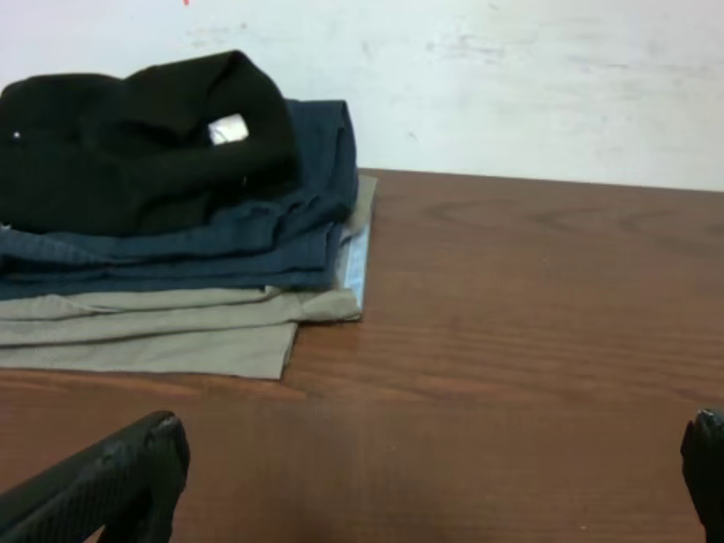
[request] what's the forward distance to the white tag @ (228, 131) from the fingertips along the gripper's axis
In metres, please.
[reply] About 0.347 metres.
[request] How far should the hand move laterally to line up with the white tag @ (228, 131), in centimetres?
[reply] 16.8 centimetres left to line up with the white tag @ (228, 131).
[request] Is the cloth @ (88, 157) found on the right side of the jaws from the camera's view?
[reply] No
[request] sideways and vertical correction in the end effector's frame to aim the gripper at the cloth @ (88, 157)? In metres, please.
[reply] The alignment correction needed for the cloth @ (88, 157) in the gripper's own frame is 0.245 metres left and 0.028 metres down.
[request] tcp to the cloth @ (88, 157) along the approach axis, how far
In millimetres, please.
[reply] 284 millimetres more.
